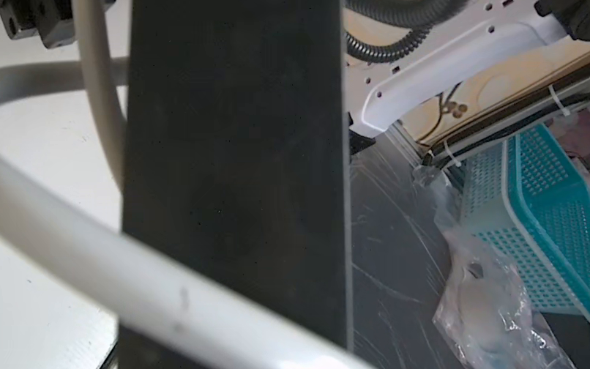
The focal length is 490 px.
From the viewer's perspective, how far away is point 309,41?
0.070 metres

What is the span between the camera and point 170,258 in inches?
2.62

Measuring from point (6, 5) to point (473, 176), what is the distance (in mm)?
861

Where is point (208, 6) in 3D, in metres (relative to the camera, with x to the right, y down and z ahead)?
(-0.013, -0.024, 0.068)

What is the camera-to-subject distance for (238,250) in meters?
0.068

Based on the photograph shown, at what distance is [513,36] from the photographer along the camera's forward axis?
42.2cm

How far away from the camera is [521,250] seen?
812 mm

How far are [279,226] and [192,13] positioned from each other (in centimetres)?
3.1

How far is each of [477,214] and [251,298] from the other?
83.1 cm

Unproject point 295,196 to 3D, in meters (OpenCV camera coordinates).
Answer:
(0.000, 0.001, 0.069)

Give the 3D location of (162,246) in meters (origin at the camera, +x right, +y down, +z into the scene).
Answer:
(-0.018, 0.008, 0.067)

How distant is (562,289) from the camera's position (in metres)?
0.830

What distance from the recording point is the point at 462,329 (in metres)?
0.764

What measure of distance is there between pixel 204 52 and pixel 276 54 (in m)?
0.010

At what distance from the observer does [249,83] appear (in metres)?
0.069

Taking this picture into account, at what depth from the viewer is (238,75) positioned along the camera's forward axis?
68mm
